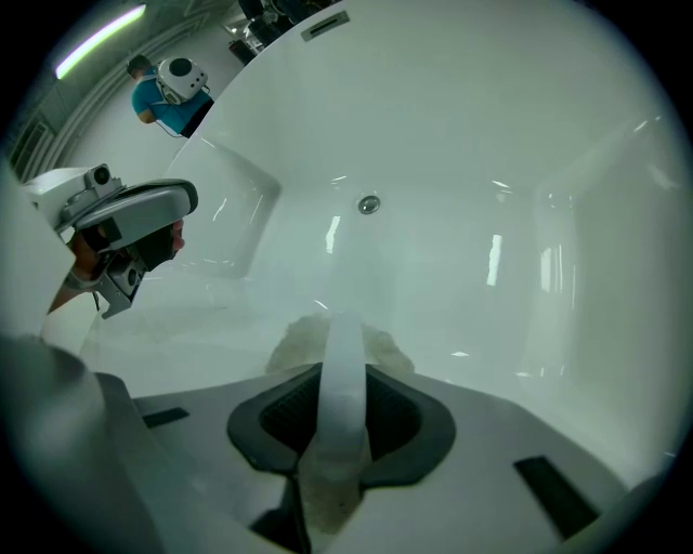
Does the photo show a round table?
No
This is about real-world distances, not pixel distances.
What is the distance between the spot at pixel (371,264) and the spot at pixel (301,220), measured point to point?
About 32.3 cm
